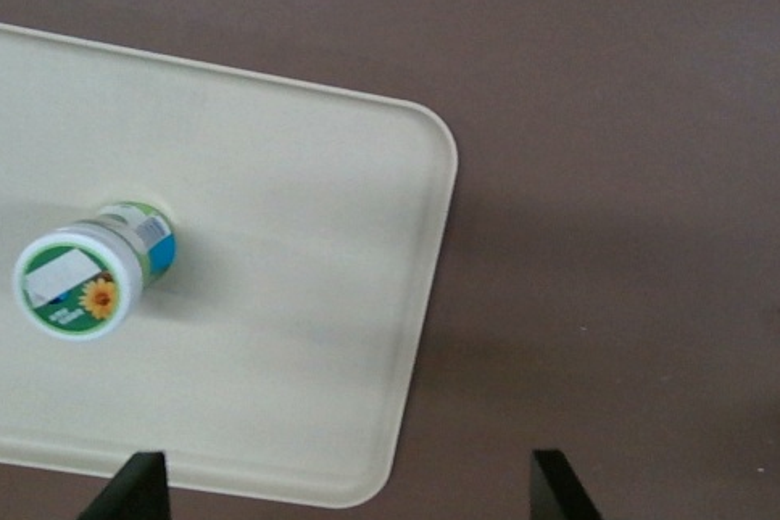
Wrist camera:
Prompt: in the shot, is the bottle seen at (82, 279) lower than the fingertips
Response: No.

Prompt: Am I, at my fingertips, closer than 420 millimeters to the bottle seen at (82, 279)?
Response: Yes.

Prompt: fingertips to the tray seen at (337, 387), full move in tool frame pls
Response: 26 millimeters left, 71 millimeters down, 237 millimeters forward.

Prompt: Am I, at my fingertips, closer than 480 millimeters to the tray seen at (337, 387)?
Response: Yes.

